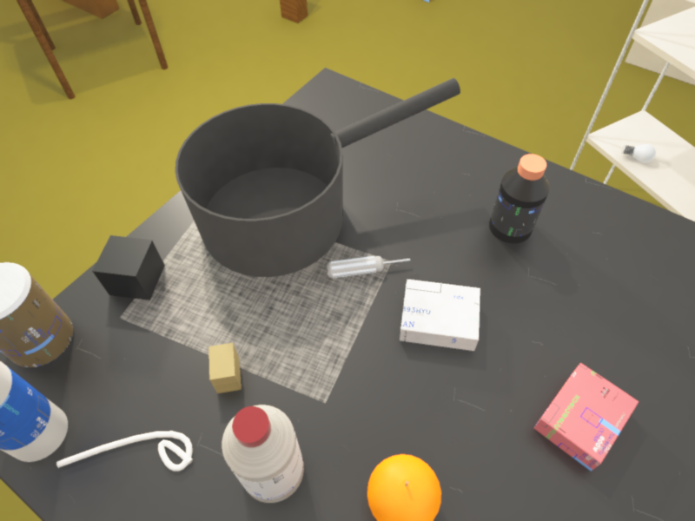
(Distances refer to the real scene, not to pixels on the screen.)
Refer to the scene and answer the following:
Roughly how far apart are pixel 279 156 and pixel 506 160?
334mm

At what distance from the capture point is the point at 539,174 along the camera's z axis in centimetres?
62.8

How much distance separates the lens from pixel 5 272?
563 mm

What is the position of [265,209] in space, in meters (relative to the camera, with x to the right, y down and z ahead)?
(-0.113, -0.070, 0.747)

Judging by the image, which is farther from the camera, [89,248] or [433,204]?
[89,248]

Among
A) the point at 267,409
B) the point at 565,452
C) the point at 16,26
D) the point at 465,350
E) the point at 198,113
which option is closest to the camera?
the point at 267,409

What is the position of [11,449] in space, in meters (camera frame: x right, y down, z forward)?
(-0.325, 0.183, 0.524)

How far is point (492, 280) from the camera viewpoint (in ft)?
2.221

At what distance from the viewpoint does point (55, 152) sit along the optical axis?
195.1 centimetres

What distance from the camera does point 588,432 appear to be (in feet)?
1.759

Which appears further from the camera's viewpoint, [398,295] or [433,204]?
[433,204]

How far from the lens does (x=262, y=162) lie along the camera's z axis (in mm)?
783

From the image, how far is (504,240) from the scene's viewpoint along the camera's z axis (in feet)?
2.328

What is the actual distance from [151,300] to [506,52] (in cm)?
204.4

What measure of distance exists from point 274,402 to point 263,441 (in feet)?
0.497

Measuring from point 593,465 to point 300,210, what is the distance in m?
0.397

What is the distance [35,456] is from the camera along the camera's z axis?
0.549 meters
